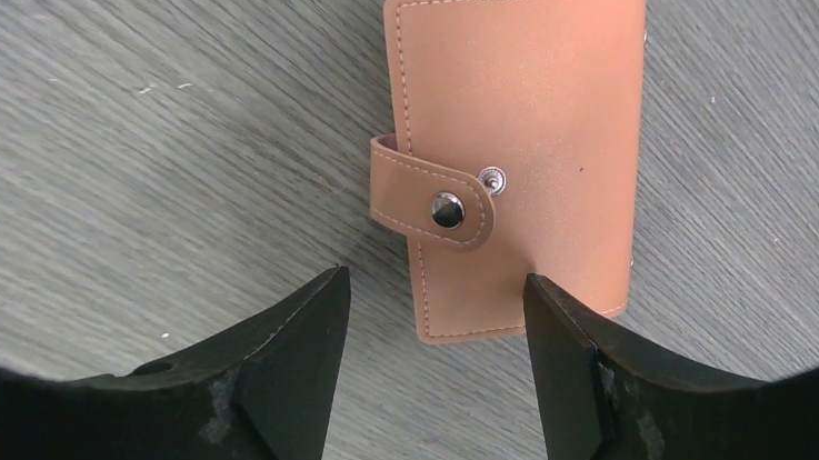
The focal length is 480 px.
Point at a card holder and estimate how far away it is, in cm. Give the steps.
Position in the image: (506, 163)
Opposite edges: (371, 156), (636, 164)
Size in pixels = √((636 − 371)² + (164 − 156)²) = 265 px
Real size ≈ 8.0 cm
Distance from the camera = focal length × real size ÷ size in pixels = 480 × 8.0 ÷ 265 = 14.5 cm
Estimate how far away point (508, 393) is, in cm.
18.6
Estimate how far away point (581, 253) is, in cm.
14.8
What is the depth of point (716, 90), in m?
0.171
